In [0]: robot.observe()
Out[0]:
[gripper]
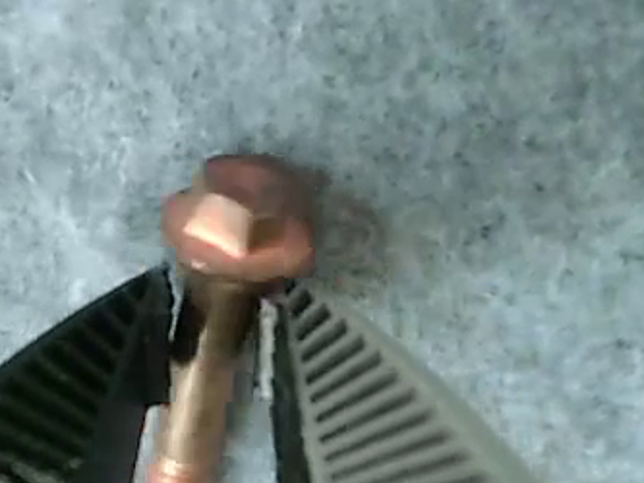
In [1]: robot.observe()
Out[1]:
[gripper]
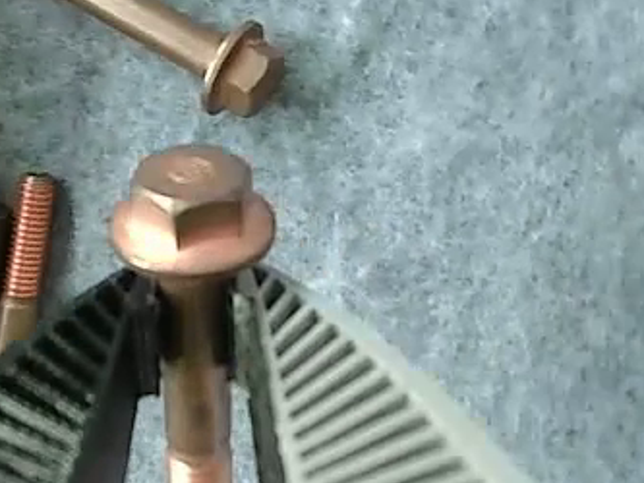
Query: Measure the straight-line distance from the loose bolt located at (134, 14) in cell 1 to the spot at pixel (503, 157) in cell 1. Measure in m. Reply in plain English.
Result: The estimated distance from the spot at pixel (503, 157) in cell 1 to the loose bolt located at (134, 14) in cell 1 is 0.080m.
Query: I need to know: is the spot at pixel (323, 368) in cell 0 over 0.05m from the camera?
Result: yes
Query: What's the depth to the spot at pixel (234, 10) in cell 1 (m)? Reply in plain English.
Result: The picture puts the spot at pixel (234, 10) in cell 1 at a depth of 0.178m.
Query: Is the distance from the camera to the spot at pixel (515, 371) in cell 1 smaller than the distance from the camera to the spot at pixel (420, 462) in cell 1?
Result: no
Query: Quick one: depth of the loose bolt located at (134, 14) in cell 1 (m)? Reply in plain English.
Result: Relative to the camera, the loose bolt located at (134, 14) in cell 1 sits at a depth of 0.173m.
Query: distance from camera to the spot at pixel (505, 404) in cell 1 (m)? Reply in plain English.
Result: As far as I can tell, the spot at pixel (505, 404) in cell 1 is 0.187m from the camera.
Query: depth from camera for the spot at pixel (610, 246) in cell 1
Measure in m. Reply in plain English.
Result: From where the picture was taken, the spot at pixel (610, 246) in cell 1 is about 0.177m away.
